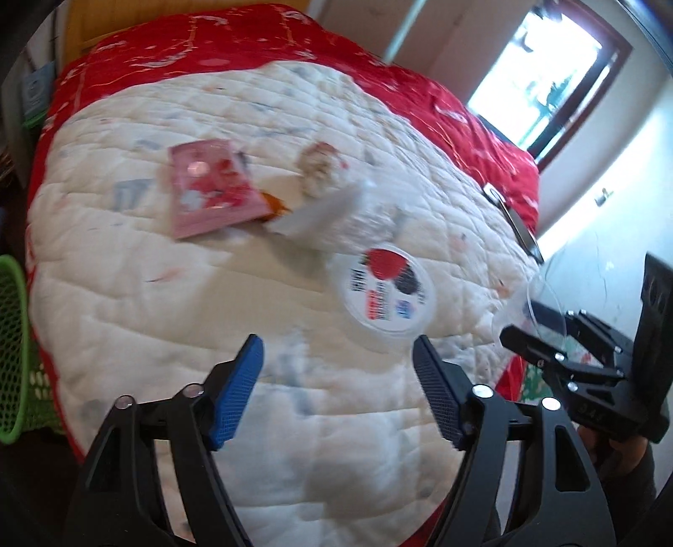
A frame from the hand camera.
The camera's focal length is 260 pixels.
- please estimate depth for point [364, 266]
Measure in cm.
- It's 20.6 centimeters away.
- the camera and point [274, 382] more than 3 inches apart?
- yep
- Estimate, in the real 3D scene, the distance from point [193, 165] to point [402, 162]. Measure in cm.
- Somewhere around 32.9 centimeters.
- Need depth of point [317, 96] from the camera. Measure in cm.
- Its depth is about 48.5 centimeters.
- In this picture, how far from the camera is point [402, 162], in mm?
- Its depth is about 406 millimeters.
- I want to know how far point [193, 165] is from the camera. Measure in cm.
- 20.7 centimeters.
